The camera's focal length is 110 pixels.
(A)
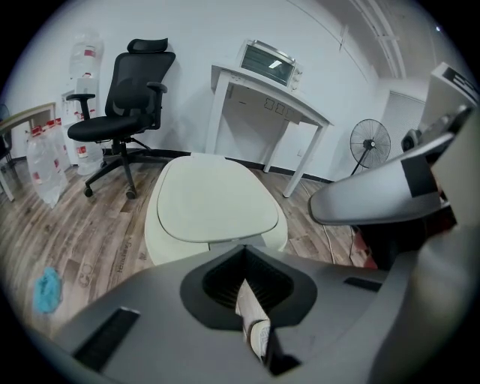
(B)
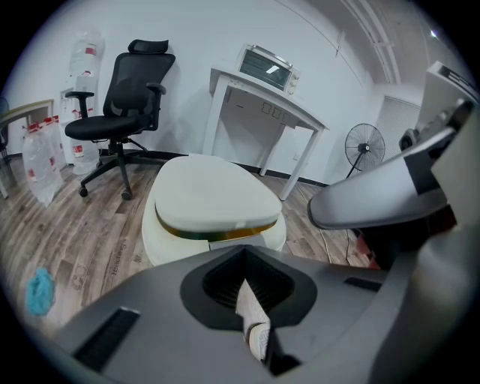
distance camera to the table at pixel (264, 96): 49.2 cm
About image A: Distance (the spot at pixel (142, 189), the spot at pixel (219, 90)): 75.7 cm
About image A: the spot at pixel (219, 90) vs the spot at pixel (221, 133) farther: the spot at pixel (221, 133)
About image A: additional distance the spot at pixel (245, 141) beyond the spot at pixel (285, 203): 21.7 cm
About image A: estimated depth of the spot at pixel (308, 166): 158.6 cm
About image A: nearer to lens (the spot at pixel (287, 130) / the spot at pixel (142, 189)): the spot at pixel (142, 189)
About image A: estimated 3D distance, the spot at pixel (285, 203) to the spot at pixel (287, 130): 86.9 cm
